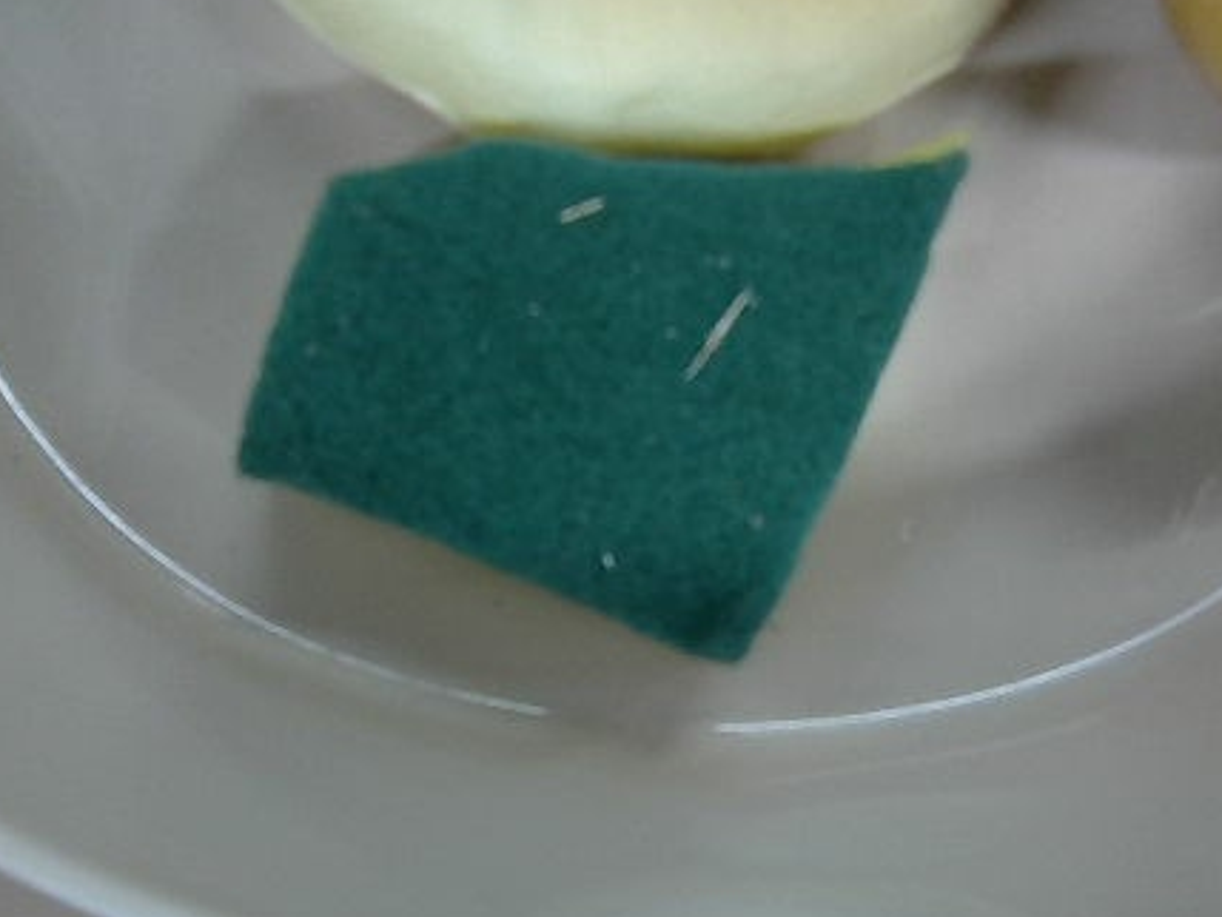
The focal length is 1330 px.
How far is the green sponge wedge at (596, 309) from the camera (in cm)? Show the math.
Real size ~ 6.7 cm
Endpoints: (323, 200), (862, 417)
Size in the image = sqrt((862 - 323)**2 + (417 - 200)**2) = 581 px
Distance from the camera = focal length * real size / size in the image = 1330 * 6.7 / 581 = 15.3 cm
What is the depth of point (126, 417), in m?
0.17
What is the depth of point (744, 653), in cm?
16.3
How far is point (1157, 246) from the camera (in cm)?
17.2
